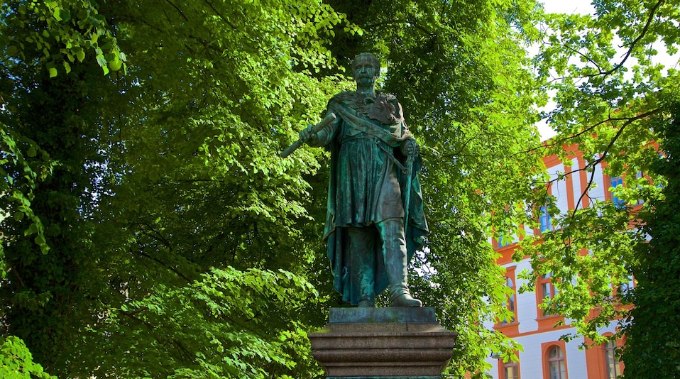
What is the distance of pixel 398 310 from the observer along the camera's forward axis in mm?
5074

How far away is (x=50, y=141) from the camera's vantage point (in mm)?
9950

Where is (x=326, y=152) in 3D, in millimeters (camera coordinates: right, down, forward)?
(-236, -623, 13417)

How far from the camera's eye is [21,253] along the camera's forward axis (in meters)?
9.37

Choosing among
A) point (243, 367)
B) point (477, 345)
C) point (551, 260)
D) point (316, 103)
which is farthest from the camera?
point (551, 260)

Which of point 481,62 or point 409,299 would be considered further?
point 481,62

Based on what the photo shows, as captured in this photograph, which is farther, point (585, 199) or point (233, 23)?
point (585, 199)

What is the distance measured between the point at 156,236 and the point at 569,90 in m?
9.49

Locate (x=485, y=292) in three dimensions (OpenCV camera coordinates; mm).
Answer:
(2757, 1952, 14868)

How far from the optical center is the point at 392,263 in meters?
5.40

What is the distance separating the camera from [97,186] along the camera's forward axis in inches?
426

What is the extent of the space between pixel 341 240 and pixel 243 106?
606cm

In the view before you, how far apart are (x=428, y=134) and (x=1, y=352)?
931 cm

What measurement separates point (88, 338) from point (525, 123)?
1134 centimetres

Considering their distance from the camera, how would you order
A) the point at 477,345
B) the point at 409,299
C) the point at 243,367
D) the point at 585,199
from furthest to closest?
the point at 585,199 > the point at 477,345 > the point at 243,367 > the point at 409,299

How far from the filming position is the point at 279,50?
11049 mm

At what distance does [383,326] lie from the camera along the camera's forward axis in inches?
196

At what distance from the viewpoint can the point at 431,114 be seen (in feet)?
50.2

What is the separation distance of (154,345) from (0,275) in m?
2.01

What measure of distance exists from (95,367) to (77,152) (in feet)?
9.07

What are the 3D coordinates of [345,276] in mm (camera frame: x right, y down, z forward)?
(38, 621, 5619)

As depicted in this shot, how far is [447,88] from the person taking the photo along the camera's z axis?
15.5 metres

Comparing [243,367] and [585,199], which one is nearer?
[243,367]
